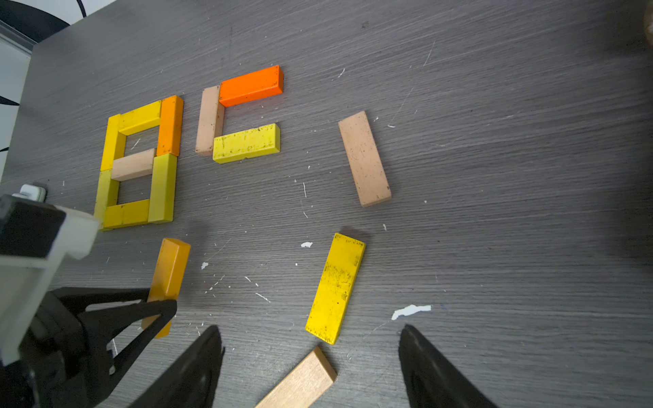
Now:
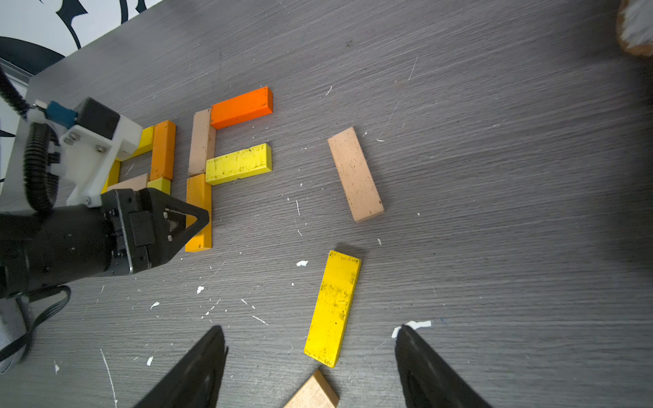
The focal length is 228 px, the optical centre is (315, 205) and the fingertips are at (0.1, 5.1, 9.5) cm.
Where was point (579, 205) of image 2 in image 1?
[587, 200]
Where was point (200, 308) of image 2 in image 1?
[204, 283]
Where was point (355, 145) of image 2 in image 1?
[365, 129]
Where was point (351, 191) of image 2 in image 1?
[359, 175]
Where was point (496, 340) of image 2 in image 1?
[493, 327]
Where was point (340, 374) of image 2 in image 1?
[340, 352]
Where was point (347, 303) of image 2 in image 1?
[350, 285]
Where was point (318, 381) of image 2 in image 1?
[318, 357]
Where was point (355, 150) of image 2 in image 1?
[366, 135]
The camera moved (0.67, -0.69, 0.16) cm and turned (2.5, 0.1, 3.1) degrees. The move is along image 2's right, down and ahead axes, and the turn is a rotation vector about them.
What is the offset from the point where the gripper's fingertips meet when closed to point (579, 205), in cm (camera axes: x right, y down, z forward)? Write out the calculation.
Same point in image 1: (587, 200)
Lens distortion: small, but non-square pixels can throw off triangulation
Depth: about 17.1 cm
Right of the camera = (x - centre x) * depth / focal length = (579 - 315) * 17.1 / 228 = 19.8 cm
Down from the camera = (y - centre y) * depth / focal length = (205 - 205) * 17.1 / 228 = 0.0 cm
Offset = (right, down, depth) - fingertips = (19.8, 0.0, 17.1) - (0.1, 5.1, 9.5) = (19.7, -5.1, 7.6) cm
Would the fingertips close on that exact spot? no
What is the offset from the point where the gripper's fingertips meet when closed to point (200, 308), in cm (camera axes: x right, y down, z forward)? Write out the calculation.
Same point in image 1: (204, 283)
Lens distortion: small
Corrected for the turn = (204, 283) rotated by (-2.5, -0.1, -3.1) degrees = (206, 300)
Disparity in y = 300 - 308 = -8 px, too small to triangulate
Depth: about 27.9 cm
Right of the camera: about -14.1 cm
Down from the camera: about 11.7 cm
Offset = (right, down, depth) - fingertips = (-14.1, 11.7, 27.9) - (0.1, 5.1, 9.5) = (-14.2, 6.6, 18.4) cm
Would the fingertips close on that exact spot? no
